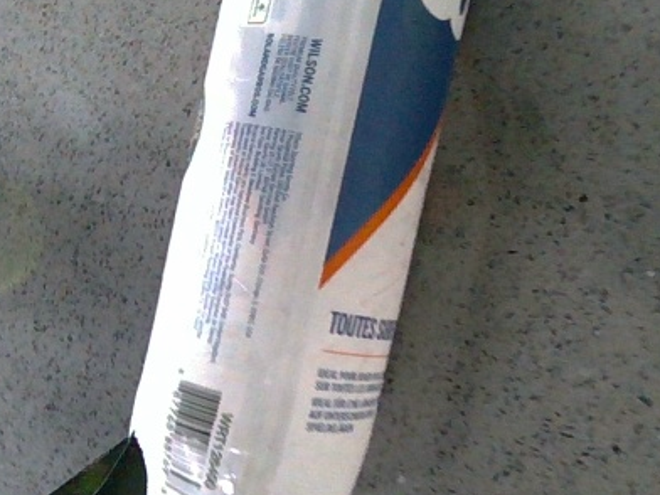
Does pixel 479,149 appear deeper in the image than pixel 250,149?
Answer:
yes
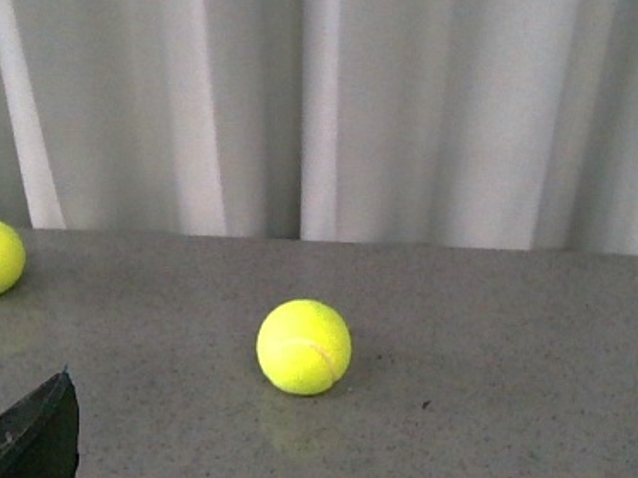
Does pixel 489,380 appear deeper in the image than pixel 508,90?
Answer:
no
